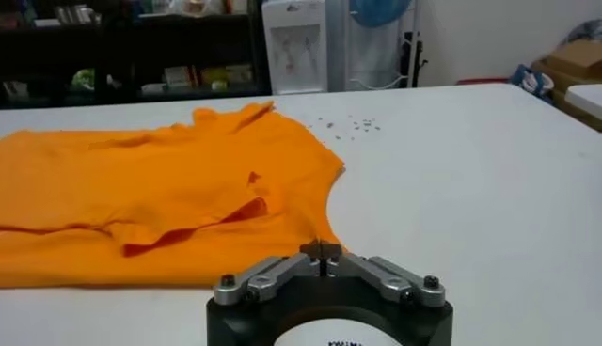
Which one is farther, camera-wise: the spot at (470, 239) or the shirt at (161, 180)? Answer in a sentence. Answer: It would be the shirt at (161, 180).
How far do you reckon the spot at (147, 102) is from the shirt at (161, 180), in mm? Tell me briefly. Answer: 1604mm
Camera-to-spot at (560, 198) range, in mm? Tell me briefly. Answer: Estimated at 287mm.
